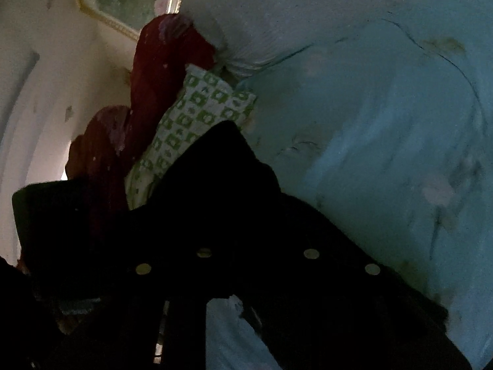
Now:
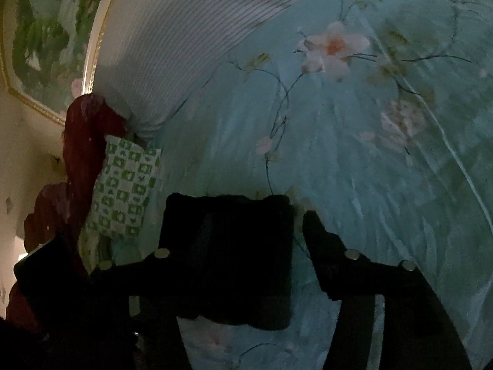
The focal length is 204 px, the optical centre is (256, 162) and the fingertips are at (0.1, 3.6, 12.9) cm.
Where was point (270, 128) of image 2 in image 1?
[451, 168]
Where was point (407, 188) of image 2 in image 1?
out of view
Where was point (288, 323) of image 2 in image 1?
out of view
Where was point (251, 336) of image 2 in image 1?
out of view
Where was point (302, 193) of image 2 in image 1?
[461, 301]
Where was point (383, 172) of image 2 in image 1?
out of view
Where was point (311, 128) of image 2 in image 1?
out of view
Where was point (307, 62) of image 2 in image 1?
out of view
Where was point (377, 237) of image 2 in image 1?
out of view
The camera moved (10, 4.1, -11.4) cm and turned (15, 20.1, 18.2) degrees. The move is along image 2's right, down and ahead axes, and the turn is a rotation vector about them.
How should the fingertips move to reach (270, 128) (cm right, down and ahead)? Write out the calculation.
Match in image 1: (451, 168)
Lens distortion: too large to triangulate
Depth by eye: about 26.9 cm
Right of the camera = (x - centre x) * depth / focal length = (270 - 256) * 26.9 / 204 = 1.8 cm
Down from the camera = (y - centre y) * depth / focal length = (128 - 162) * 26.9 / 204 = -4.5 cm
Offset = (right, down, depth) - fingertips = (1.8, -4.5, 26.9) - (0.1, 3.6, 12.9) = (1.7, -8.1, 14.0) cm
Is that point where the fingertips would close? no
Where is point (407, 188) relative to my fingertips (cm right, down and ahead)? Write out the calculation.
Match in image 1: out of view, so can't triangulate
Depth by eye: about 13.4 cm
Right of the camera: about 12.6 cm
Down from the camera: about 2.2 cm
Offset = (right, down, depth) - fingertips = (12.6, 2.2, 13.4) - (0.1, 3.6, 12.9) = (12.5, -1.4, 0.5) cm
Is that point where the fingertips would close? no
